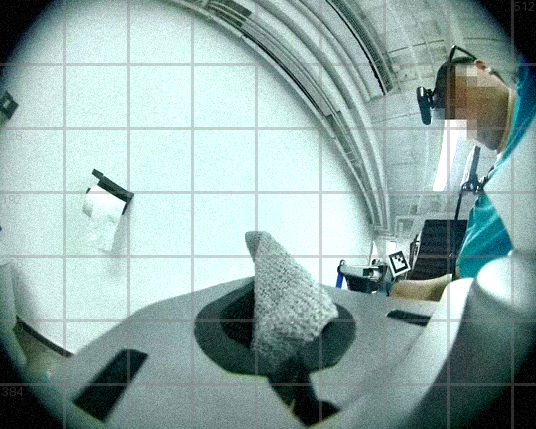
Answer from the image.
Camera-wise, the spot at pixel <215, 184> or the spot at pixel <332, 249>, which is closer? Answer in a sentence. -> Weighing the spot at pixel <215, 184> against the spot at pixel <332, 249> for camera distance, the nearer is the spot at pixel <215, 184>.
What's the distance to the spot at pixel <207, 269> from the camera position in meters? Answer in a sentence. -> The estimated depth of the spot at pixel <207, 269> from the camera is 0.586 metres.
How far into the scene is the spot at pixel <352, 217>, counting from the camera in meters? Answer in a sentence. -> In camera coordinates, the spot at pixel <352, 217> has a depth of 1.858 metres.
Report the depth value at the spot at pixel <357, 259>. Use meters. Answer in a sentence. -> The camera is separated from the spot at pixel <357, 259> by 2.226 metres.
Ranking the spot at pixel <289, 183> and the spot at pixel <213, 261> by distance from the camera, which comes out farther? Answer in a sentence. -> Out of the spot at pixel <289, 183> and the spot at pixel <213, 261>, the one further from the camera is the spot at pixel <289, 183>.
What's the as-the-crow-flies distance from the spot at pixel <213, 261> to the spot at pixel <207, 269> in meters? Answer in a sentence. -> The Euclidean distance from the spot at pixel <213, 261> to the spot at pixel <207, 269> measures 0.051 metres.
